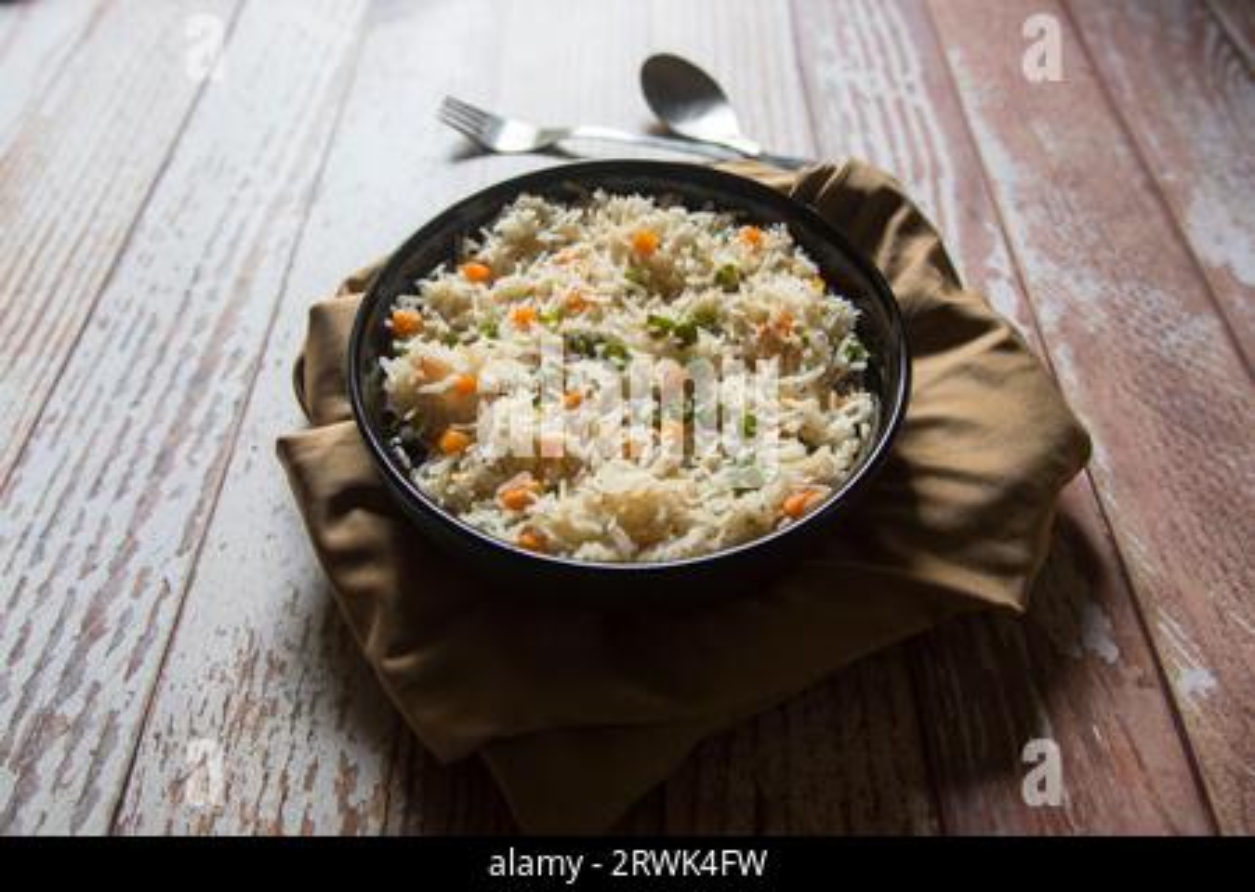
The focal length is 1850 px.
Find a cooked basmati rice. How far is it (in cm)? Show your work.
Position in the image: (623, 327)
Edges: (383, 366), (874, 400)
Size in pixels = sqrt((874 - 383)**2 + (400 - 366)**2) = 492 px
Real size ~ 16.1 cm
Distance from the camera = focal length * real size / size in pixels = 1850 * 16.1 / 492 = 60.5 cm
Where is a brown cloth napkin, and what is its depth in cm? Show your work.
Position in the image: (743, 648)
Edges: (380, 675), (1072, 419)
Size in pixels = sqrt((1072 - 380)**2 + (675 - 419)**2) = 738 px
Real size ~ 22.9 cm
Distance from the camera = focal length * real size / size in pixels = 1850 * 22.9 / 738 = 57.4 cm
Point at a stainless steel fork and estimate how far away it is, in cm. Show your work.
Position in the image: (550, 137)
Edges: (442, 121), (734, 154)
Size in pixels = sqrt((734 - 442)**2 + (154 - 121)**2) = 294 px
Real size ~ 12.6 cm
Distance from the camera = focal length * real size / size in pixels = 1850 * 12.6 / 294 = 79.3 cm
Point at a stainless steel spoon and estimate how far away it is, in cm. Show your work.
Position in the image: (701, 107)
Edges: (642, 65), (796, 168)
Size in pixels = sqrt((796 - 642)**2 + (168 - 65)**2) = 185 px
Real size ~ 8.0 cm
Distance from the camera = focal length * real size / size in pixels = 1850 * 8.0 / 185 = 80.0 cm
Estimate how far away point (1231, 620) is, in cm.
59.6
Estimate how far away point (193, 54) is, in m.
0.862
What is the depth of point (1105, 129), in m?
0.802
